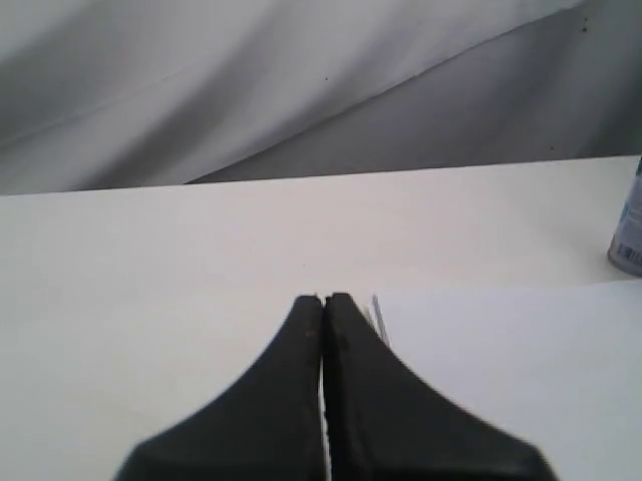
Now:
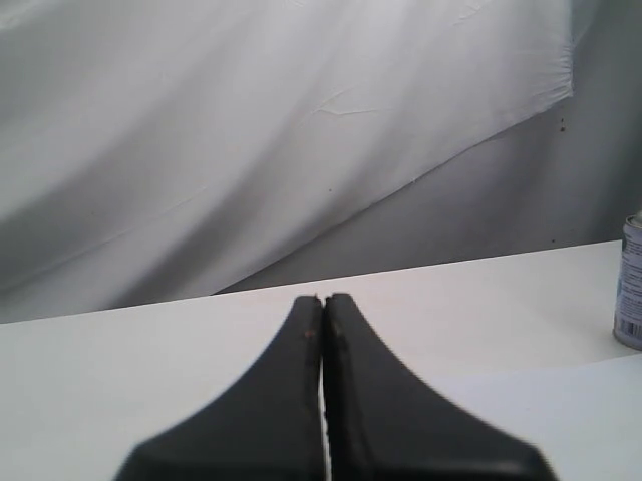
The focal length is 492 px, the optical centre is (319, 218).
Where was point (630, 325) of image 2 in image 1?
[628, 250]
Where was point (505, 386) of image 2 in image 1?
[493, 303]
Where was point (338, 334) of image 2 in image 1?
on the gripper
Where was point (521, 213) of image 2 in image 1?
[523, 119]
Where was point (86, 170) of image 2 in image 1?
[54, 31]
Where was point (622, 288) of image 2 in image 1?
[628, 213]
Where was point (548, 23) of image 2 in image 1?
out of view
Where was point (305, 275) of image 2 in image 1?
[293, 167]
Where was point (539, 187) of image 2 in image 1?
[547, 92]
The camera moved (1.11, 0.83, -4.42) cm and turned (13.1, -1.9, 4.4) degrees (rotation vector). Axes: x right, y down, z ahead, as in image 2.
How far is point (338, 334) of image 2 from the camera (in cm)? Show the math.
In image 1: it moves with the camera, so can't triangulate
Estimated depth ≈ 9.6 cm
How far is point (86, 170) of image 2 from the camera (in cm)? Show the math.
In image 1: (54, 31)
Lens distortion: small
Corrected for the turn = (54, 31) rotated by (-13.1, 1.9, -4.4) degrees = (79, 172)
Disparity in x = 79 - 86 = -7 px, too small to triangulate
Estimated depth ≈ 81.4 cm
